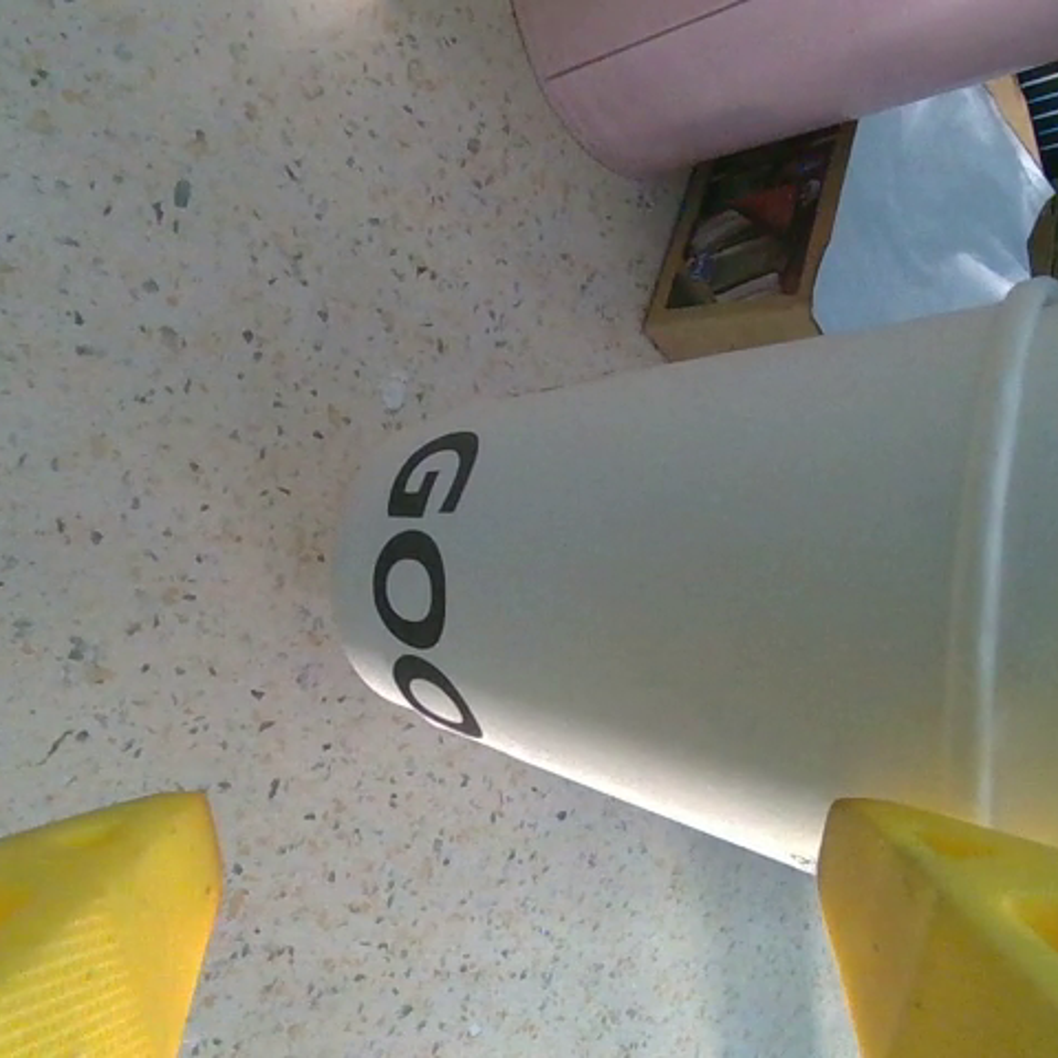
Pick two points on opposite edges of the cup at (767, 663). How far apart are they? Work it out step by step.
Physical size ≈ 6.8 cm
Opposite edges: (763, 853), (775, 346)
Size in pixels = sqrt((775 - 763)^2 + (853 - 346)^2) = 507 px
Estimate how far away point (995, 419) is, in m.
0.085
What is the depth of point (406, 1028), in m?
0.218
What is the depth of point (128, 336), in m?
0.161
